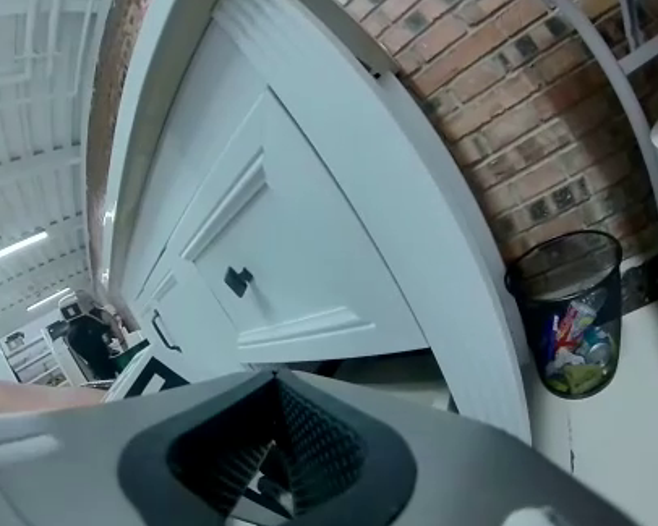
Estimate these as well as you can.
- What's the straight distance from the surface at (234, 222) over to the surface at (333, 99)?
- About 14.5 cm apart.
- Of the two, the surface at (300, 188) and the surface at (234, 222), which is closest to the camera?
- Going with the surface at (300, 188).
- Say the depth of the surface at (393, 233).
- I'd estimate 15.3 cm.
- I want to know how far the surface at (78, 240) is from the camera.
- I'd say 283.5 cm.
